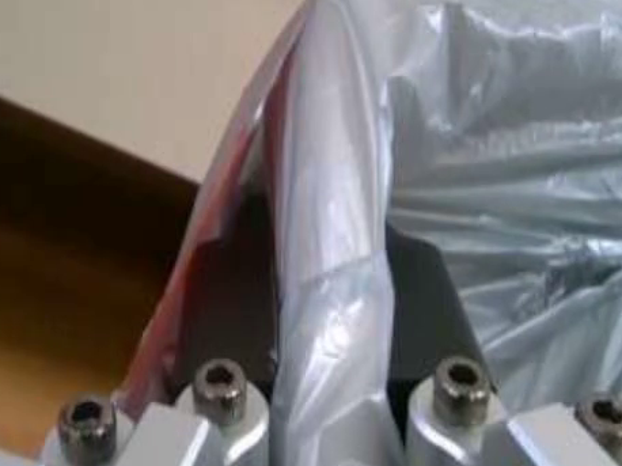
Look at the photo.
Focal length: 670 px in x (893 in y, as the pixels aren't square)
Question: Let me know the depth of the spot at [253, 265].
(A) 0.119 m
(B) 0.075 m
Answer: (A)

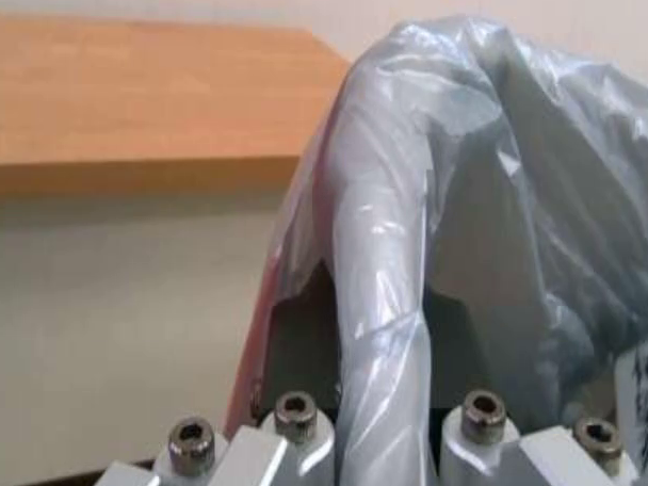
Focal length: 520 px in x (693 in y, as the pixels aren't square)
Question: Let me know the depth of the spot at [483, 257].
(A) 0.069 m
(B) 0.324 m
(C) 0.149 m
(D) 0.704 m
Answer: (C)

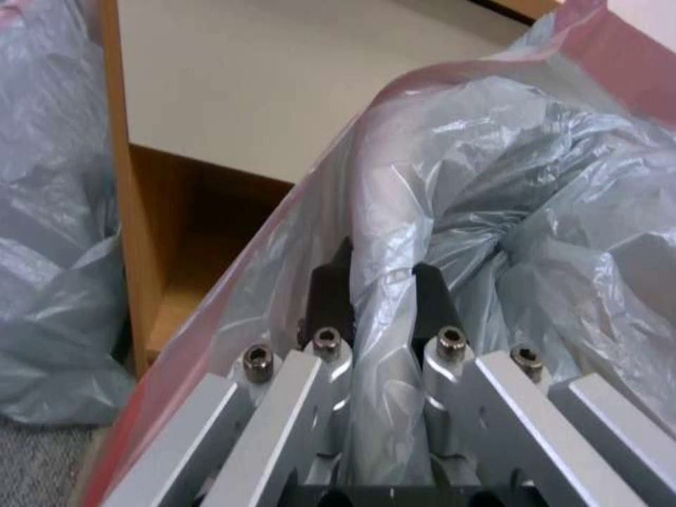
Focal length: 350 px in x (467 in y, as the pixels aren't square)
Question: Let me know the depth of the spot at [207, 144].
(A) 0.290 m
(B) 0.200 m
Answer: (A)

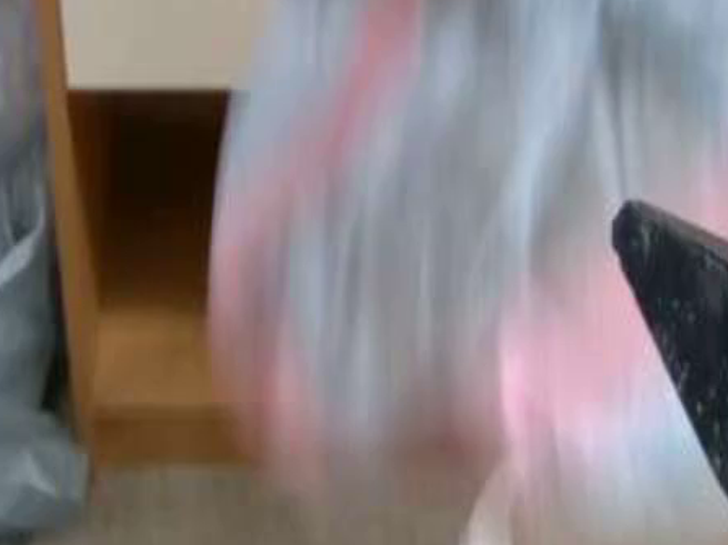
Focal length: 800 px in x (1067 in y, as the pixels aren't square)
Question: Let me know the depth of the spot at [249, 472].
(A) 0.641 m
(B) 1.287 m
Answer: (A)

